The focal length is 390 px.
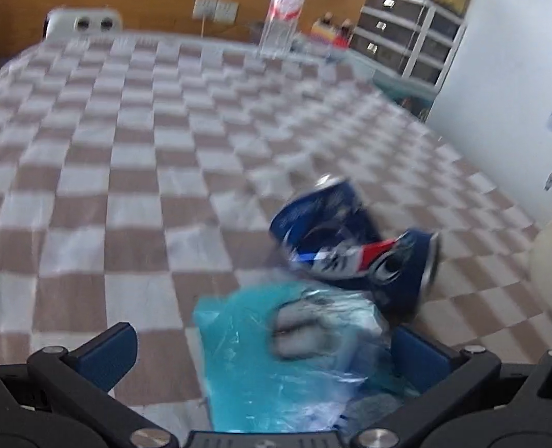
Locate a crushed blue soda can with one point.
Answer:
[348, 245]

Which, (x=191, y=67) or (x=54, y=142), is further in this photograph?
(x=191, y=67)

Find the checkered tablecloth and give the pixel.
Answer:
(121, 149)

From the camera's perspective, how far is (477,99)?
110.6cm

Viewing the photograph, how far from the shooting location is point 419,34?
3.500ft

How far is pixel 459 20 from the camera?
3.554ft

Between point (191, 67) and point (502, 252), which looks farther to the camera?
point (191, 67)

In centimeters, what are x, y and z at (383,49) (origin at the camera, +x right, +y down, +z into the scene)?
(37.0, -59.9, 119.2)

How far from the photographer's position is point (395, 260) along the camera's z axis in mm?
199

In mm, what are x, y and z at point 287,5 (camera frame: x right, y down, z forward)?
(24, -401, 625)

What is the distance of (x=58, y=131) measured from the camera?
307 millimetres

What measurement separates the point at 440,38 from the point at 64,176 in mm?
1254

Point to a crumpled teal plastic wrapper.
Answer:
(286, 356)

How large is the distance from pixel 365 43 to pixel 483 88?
44.9 centimetres

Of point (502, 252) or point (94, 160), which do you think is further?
point (502, 252)

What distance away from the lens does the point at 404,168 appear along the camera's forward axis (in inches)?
17.90

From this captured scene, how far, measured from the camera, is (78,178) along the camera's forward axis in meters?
0.257

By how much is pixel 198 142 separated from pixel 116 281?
0.642 feet

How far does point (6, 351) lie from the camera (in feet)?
0.445

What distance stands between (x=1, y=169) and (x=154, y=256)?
15.4 centimetres
